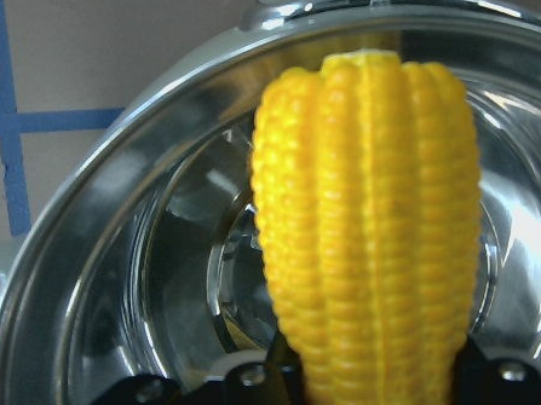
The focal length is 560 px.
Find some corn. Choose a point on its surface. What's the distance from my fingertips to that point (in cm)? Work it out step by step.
Where the fingertips would meet: at (363, 324), depth ≈ 16.0 cm
Corn: at (367, 194), depth ≈ 11.1 cm
Forward = object depth - fingertip depth = 11.1 - 16.0 = -4.9 cm
Right of the fingertips ≈ -0.3 cm
Down from the fingertips ≈ -4.4 cm
Distance = √(forward² + right² + down²) = √((-4.9)² + (-0.3)² + (-4.4)²) = 6.6 cm
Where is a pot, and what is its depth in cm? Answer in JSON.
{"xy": [136, 278], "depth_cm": 21.9}
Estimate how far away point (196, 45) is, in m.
0.274
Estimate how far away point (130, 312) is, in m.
0.220
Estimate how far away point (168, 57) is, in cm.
27.4
